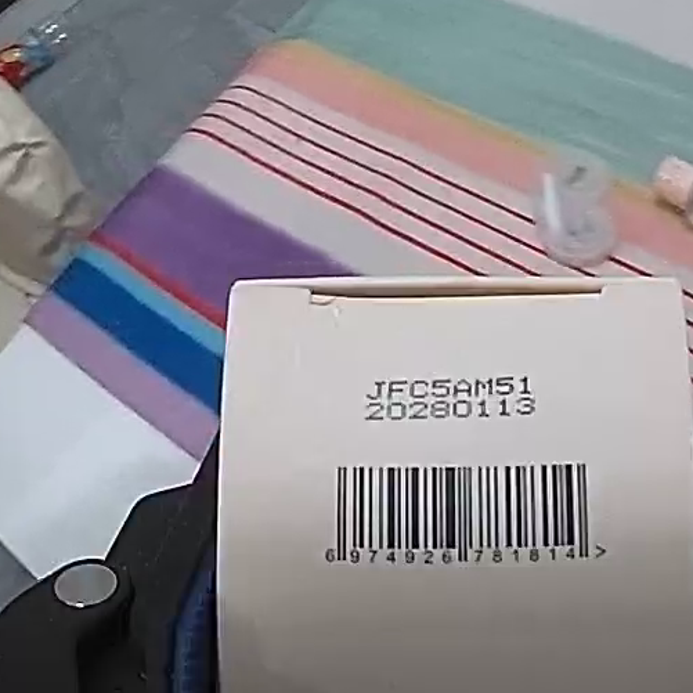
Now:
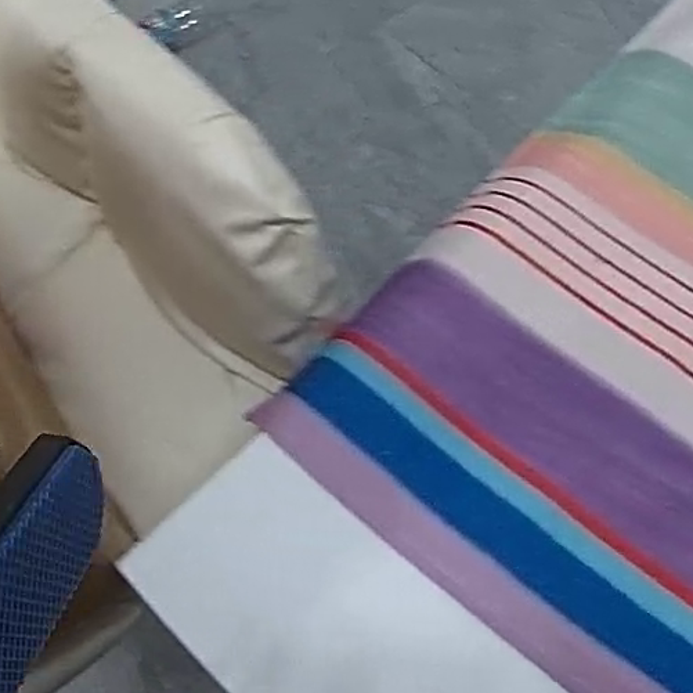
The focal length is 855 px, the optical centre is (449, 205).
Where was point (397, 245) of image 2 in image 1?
hidden
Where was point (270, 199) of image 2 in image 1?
[9, 129]
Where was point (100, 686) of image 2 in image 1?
hidden
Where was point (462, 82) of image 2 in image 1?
hidden
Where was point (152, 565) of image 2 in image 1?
out of view
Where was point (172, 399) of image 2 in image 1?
out of view
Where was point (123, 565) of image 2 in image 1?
out of view
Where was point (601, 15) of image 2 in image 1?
out of view
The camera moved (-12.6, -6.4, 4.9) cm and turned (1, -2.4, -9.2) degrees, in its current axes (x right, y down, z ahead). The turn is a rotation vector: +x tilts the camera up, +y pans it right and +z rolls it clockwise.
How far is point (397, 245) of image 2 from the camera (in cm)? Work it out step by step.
Same point in image 1: hidden, so can't triangulate
Depth by eye ≈ 98.2 cm
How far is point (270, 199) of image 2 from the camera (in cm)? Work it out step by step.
Same point in image 1: (9, 129)
Lens distortion: too large to triangulate
Depth by eye ≈ 36.2 cm
